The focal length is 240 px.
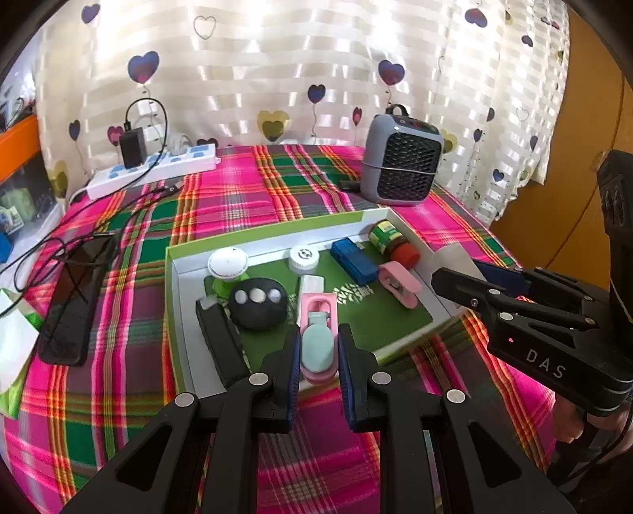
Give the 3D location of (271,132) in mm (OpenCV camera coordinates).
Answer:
(-94, -286, 449)

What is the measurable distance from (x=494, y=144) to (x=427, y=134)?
0.65m

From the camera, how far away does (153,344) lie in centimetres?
15.8

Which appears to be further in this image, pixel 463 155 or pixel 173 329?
pixel 463 155

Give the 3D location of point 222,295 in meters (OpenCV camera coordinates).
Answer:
(-0.079, 0.022, 0.193)

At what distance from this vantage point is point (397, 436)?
5.0 cm

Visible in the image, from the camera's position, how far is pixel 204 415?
6.1cm

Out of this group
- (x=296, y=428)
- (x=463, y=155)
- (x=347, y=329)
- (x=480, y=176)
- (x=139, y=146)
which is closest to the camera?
(x=347, y=329)

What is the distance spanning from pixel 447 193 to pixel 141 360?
1.812 ft

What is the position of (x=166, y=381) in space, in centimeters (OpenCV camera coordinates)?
(-11.0, 8.3, 14.1)

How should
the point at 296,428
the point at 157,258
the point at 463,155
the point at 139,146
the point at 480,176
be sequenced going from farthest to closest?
the point at 480,176 → the point at 463,155 → the point at 139,146 → the point at 157,258 → the point at 296,428

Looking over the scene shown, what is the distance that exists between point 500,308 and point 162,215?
13.79 inches

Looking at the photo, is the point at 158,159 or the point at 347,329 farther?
the point at 158,159

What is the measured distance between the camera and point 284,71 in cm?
35.1

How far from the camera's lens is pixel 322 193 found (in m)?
0.34

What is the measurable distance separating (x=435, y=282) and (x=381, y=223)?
0.396ft

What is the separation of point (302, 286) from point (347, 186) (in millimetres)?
215

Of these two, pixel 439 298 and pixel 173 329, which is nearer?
pixel 173 329

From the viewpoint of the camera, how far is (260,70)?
337 millimetres

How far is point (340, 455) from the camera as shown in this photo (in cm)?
12.7

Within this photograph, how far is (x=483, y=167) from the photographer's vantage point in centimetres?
68.9

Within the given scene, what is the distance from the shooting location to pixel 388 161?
28.3cm

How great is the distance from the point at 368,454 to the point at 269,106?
1.785ft
